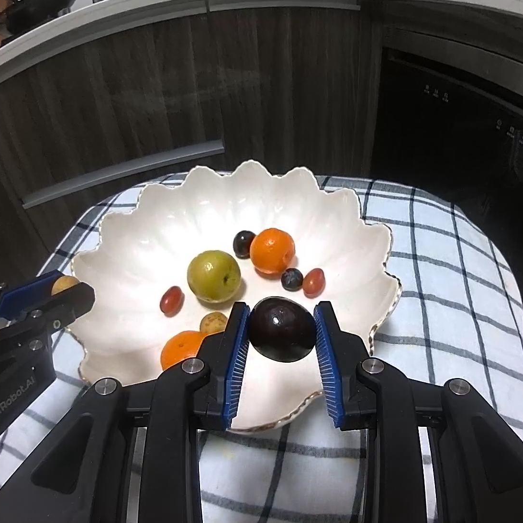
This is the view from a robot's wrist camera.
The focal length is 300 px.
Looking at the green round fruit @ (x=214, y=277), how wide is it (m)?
roughly 0.048 metres
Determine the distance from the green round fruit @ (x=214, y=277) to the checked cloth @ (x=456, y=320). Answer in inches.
roughly 9.0 inches
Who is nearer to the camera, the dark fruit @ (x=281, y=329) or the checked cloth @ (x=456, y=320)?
the dark fruit
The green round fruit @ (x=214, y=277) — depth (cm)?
roughly 24.4 centimetres
